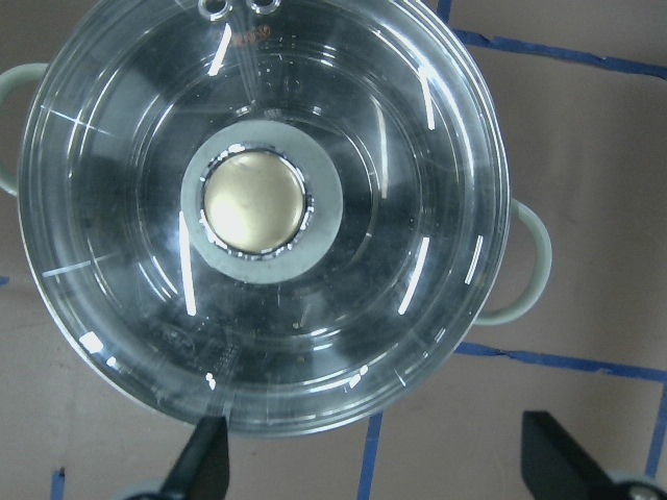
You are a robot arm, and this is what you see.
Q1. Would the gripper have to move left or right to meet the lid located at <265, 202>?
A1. Left.

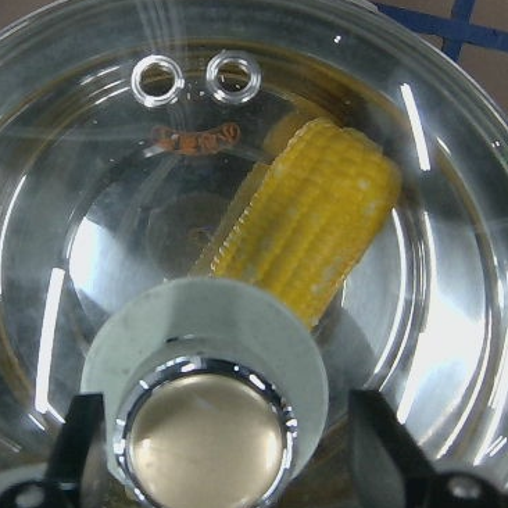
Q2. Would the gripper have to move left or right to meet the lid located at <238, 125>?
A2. Right.

